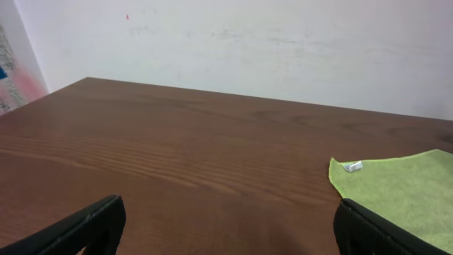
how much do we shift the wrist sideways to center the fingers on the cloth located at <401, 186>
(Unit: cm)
26.6 centimetres right
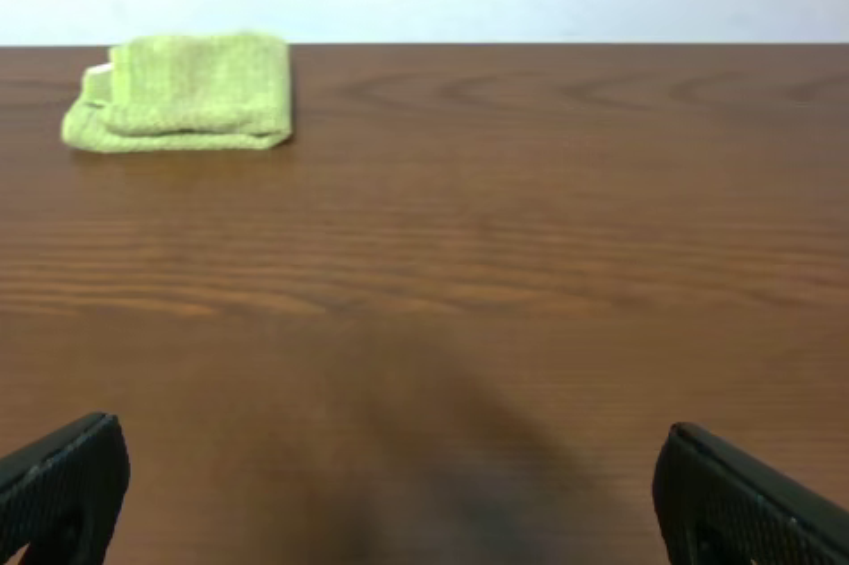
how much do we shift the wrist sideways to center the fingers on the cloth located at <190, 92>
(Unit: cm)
15.2 centimetres left
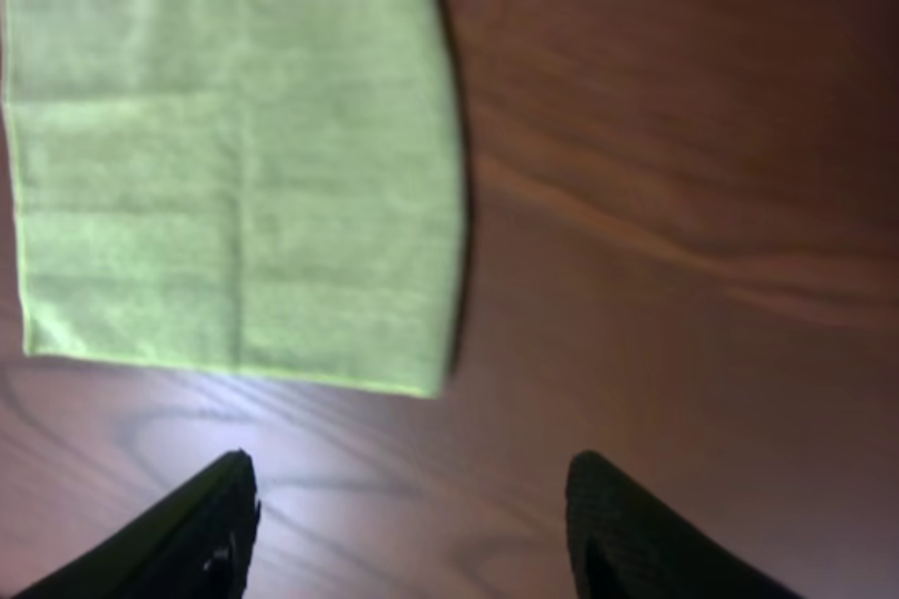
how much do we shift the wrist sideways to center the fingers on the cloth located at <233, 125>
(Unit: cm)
10.3 centimetres left
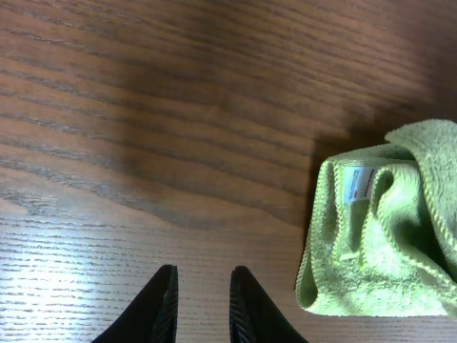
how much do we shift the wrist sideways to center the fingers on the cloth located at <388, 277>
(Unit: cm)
10.4 centimetres right
